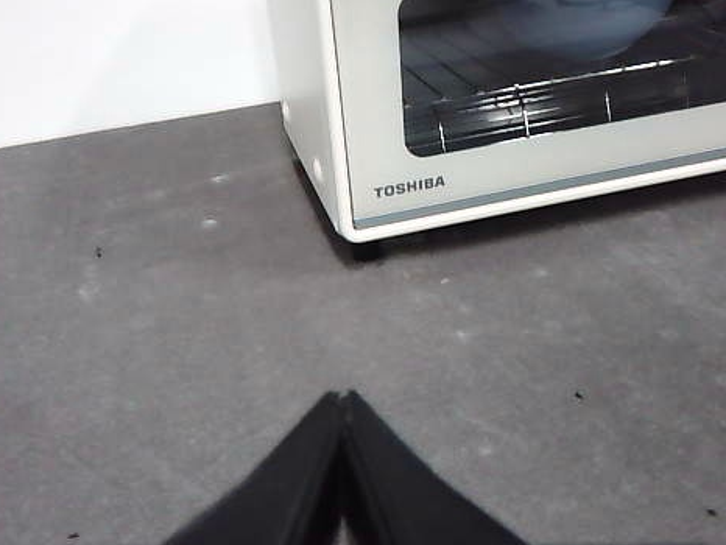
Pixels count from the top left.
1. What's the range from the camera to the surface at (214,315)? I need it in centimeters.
Looks like 40.0 centimetres.
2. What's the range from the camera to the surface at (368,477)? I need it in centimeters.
Looks like 9.6 centimetres.
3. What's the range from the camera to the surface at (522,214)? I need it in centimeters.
Looks like 47.5 centimetres.
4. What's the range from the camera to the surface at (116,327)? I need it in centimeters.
Looks like 39.6 centimetres.
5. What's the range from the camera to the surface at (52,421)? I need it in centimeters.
Looks like 33.2 centimetres.
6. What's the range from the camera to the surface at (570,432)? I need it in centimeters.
Looks like 30.1 centimetres.
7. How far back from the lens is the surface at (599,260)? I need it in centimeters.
Looks like 41.7 centimetres.
